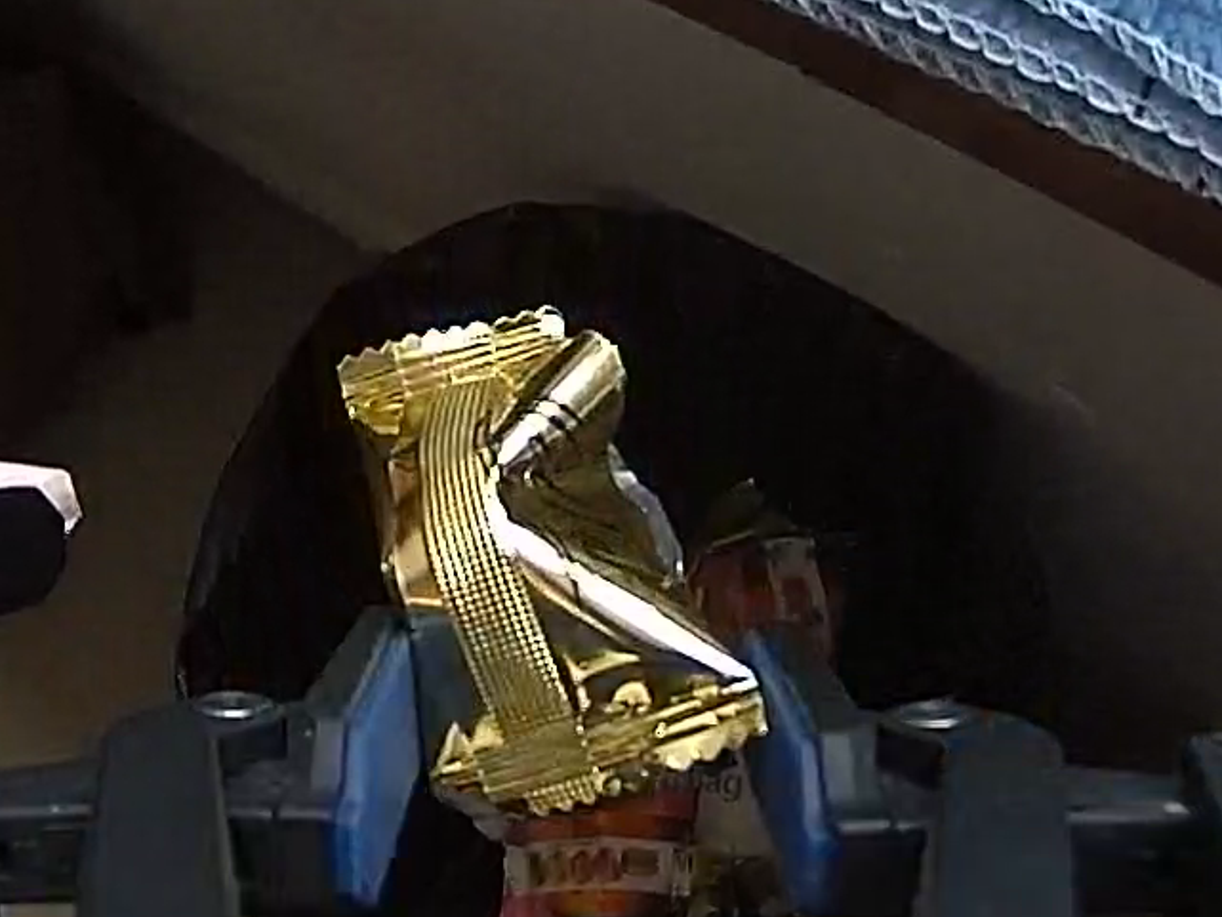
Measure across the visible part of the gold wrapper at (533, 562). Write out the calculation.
Physical size ≈ 2.8 cm
Edge pixels: (401, 595), (668, 529)
Size in the image = √((668 - 401)² + (595 - 529)²) = 275 px
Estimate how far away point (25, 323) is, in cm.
88.1
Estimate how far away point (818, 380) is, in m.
0.463
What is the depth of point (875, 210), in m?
0.356
